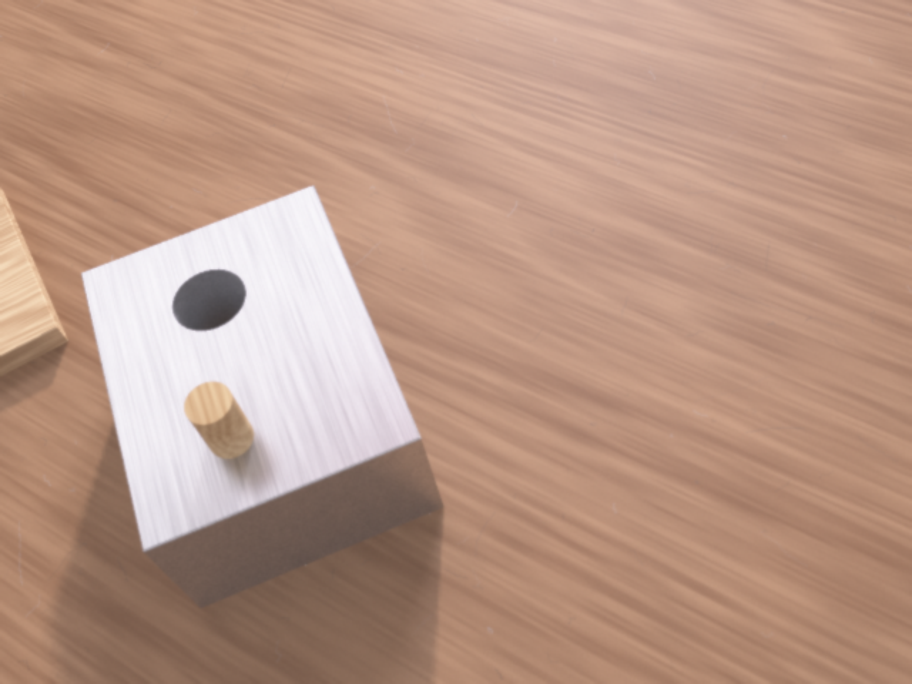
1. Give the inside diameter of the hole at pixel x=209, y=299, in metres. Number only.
0.026
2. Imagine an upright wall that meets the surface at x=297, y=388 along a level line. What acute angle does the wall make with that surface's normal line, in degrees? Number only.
0
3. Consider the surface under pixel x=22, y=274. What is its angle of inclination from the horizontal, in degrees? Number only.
0
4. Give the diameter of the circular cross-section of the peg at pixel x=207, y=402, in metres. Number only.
0.015
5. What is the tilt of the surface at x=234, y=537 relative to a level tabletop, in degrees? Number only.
90
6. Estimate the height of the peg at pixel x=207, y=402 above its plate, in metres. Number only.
0.022
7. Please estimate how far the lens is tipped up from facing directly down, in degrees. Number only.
34
